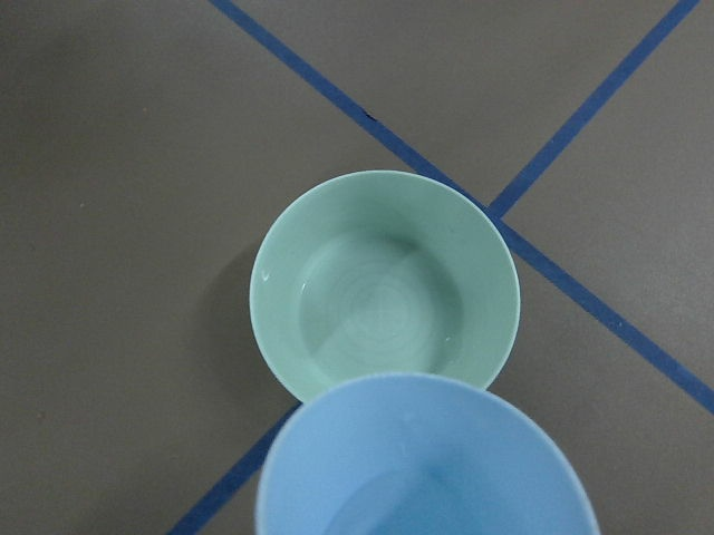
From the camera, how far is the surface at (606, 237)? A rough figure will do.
about 28 centimeters
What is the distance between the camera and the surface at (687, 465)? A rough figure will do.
about 24 centimeters
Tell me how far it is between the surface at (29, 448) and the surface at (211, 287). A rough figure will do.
about 12 centimeters
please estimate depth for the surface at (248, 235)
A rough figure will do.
about 28 centimeters
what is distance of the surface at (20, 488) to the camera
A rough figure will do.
about 24 centimeters
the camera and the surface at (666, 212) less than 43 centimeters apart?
yep
